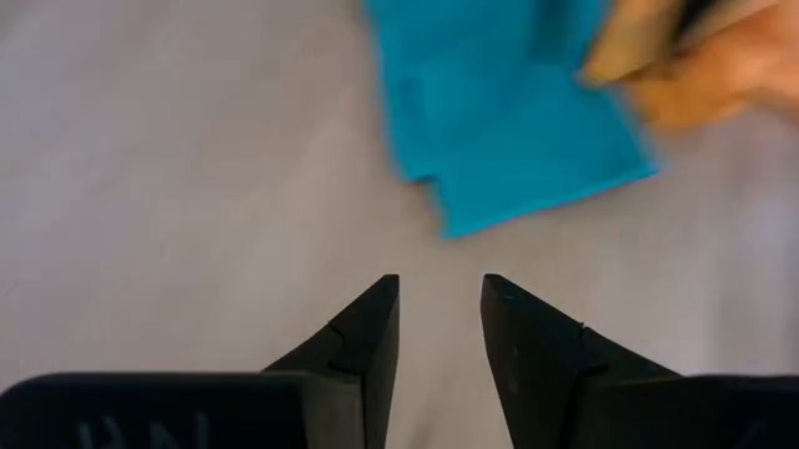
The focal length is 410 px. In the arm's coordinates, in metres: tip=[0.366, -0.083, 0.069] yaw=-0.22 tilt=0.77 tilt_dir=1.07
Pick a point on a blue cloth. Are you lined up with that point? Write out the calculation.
Blue cloth: at (519, 141)
Spot straight below the gripper: (383, 333)
Error right in the picture ≈ 0.073 m
Error up in the picture ≈ 0.104 m
Picture right, in the arm's axes = (cos(yaw), sin(yaw)) = (cos(-0.22), sin(-0.22)) = (0.976, -0.218)
Picture up, in the arm's axes = (-sin(yaw), cos(yaw)) = (0.218, 0.976)
Move = error right × picture right + error up × picture up = 0.073 × (0.976, -0.218) + 0.104 × (0.218, 0.976) = (0.094, 0.086) m
Target = tip + move = (0.366, -0.083) + (0.094, 0.086) = (0.460, 0.003) m
Length of the move = √(0.094² + 0.086²) = 0.127 m
Lined up (within 0.02 m)? 0.127 ≥ 0.02, so no
